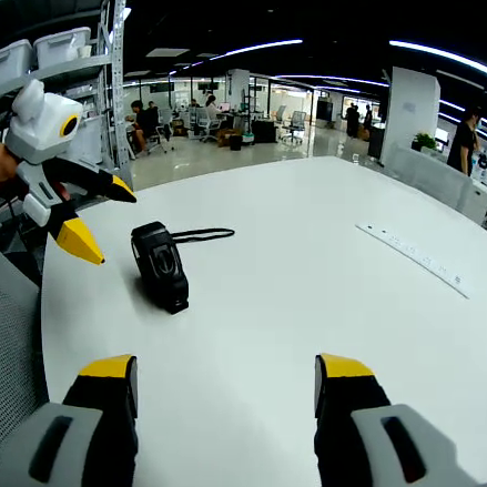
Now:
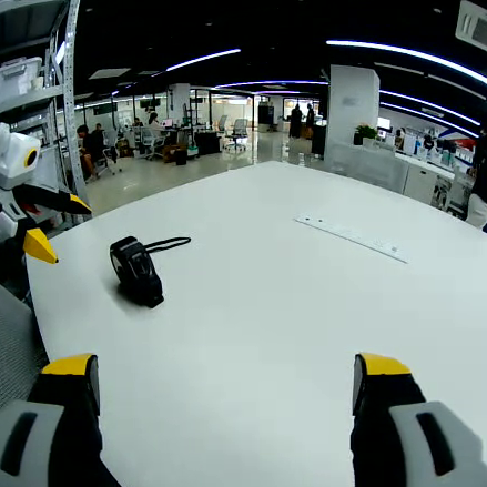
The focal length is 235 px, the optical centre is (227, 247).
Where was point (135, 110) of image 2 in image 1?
[193, 91]
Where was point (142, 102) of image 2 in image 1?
[200, 84]
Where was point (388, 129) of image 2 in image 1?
[445, 141]
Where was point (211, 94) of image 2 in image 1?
[270, 84]
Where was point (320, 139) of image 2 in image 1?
[377, 142]
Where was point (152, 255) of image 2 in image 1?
[183, 248]
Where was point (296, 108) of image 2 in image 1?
[354, 107]
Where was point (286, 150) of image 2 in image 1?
[342, 149]
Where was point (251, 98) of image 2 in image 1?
[310, 92]
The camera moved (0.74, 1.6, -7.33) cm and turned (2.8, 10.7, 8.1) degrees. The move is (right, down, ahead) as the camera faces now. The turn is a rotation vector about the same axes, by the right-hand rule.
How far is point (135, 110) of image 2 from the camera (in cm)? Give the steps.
In image 1: (193, 91)
Lens distortion: too large to triangulate
Depth by eye ≈ 515.5 cm
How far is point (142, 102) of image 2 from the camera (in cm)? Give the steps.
In image 1: (200, 84)
Lens distortion: too large to triangulate
Depth by eye ≈ 518.5 cm
